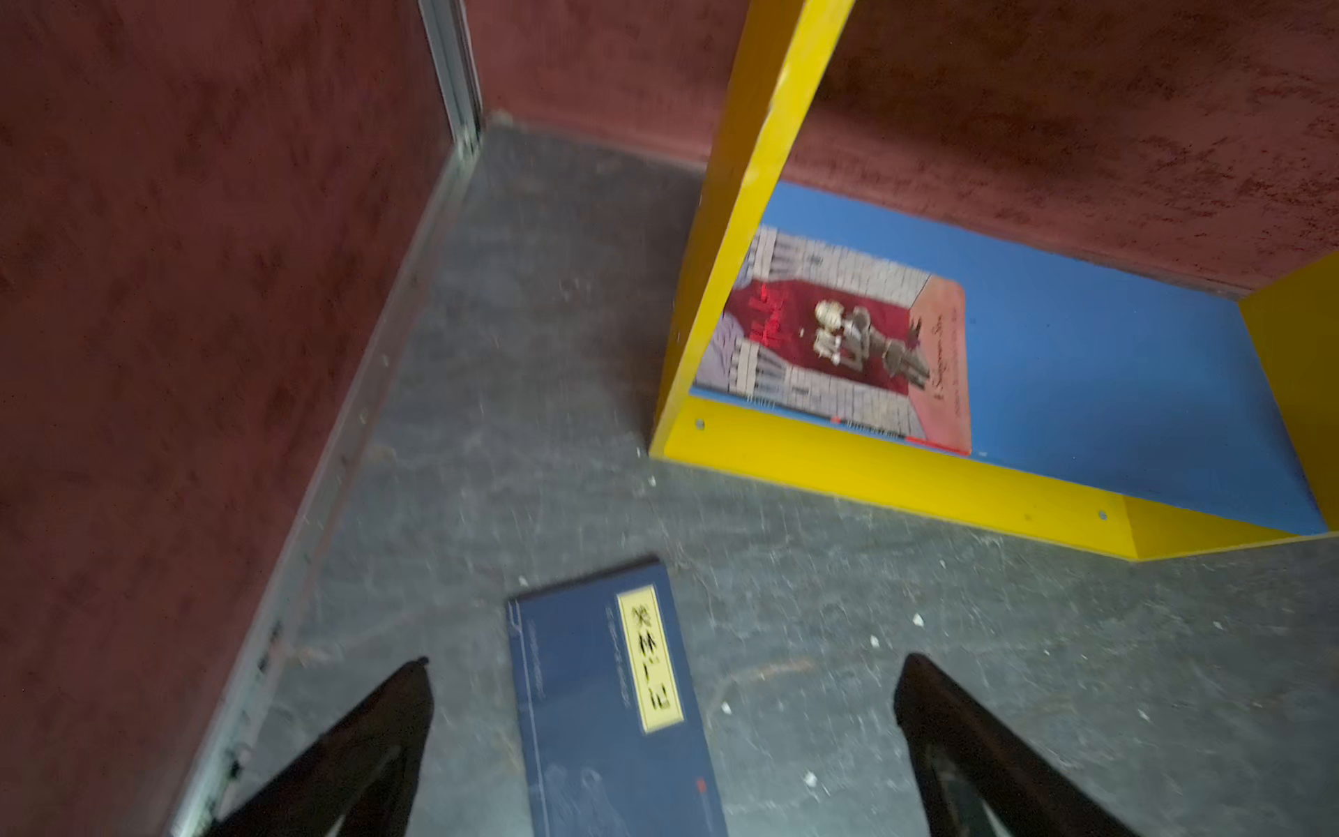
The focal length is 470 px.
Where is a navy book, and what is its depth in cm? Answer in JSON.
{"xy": [621, 777], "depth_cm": 33.9}
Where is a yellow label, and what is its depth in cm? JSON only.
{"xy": [644, 632], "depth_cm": 37.6}
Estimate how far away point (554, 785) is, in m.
0.334
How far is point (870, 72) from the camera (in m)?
0.509
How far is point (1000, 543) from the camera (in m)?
0.466
